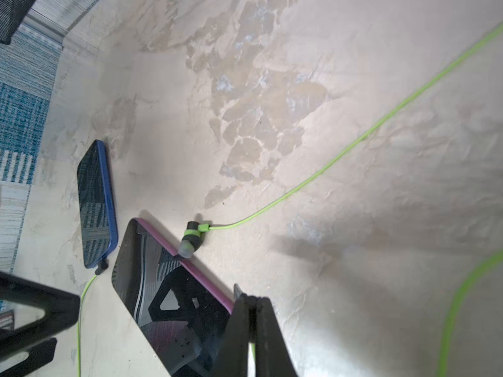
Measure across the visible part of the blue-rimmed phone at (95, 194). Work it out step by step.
True size ≈ 16.1 cm
Opposite edges: (92, 144), (102, 271)
Apparent size = √((102 − 92)² + (271 − 144)²) = 127 px
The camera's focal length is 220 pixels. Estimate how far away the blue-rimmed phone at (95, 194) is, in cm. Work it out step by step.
Depth = focal length × true size / apparent size = 220 × 16.1 / 127 = 27.9 cm
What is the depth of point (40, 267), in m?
0.379
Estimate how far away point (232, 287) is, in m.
0.150
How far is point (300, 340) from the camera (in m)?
0.121
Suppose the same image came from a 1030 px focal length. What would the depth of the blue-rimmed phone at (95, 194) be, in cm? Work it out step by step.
Depth = focal length × true size / apparent size = 1030 × 16.1 / 127 = 130.6 cm
